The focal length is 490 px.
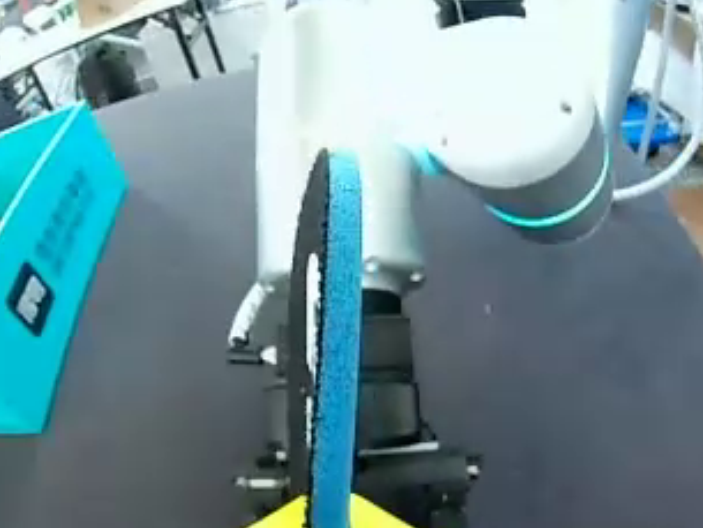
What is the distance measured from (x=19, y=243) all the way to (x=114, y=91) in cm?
234.1

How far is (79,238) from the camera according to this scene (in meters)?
0.47

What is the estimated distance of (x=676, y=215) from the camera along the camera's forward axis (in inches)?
17.24

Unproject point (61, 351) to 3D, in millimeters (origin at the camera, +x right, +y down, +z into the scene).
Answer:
(-286, 81, 414)

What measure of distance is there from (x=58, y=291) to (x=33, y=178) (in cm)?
11.7

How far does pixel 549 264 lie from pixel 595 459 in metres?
0.18

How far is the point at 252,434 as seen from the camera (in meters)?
0.34

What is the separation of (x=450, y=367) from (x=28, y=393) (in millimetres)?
365

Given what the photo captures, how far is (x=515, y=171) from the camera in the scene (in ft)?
0.79

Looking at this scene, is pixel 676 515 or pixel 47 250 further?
pixel 47 250

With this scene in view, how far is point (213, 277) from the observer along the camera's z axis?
0.46 m

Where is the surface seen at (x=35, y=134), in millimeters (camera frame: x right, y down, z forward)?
(-413, -182, 533)

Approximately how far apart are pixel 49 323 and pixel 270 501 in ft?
1.00

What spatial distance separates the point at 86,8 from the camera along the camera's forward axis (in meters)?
1.51

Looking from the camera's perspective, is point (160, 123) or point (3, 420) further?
point (160, 123)

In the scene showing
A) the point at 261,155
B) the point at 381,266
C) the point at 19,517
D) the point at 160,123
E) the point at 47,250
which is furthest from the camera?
the point at 160,123

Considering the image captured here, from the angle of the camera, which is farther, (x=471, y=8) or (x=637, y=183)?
(x=471, y=8)

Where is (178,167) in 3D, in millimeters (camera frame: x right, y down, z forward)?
(-228, -133, 615)

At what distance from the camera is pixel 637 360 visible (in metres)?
0.34

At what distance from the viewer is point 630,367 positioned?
33.6cm

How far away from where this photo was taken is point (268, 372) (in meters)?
0.38

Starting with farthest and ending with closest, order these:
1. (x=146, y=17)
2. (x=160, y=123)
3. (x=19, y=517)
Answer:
(x=146, y=17), (x=160, y=123), (x=19, y=517)

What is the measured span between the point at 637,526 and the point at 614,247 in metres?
0.26
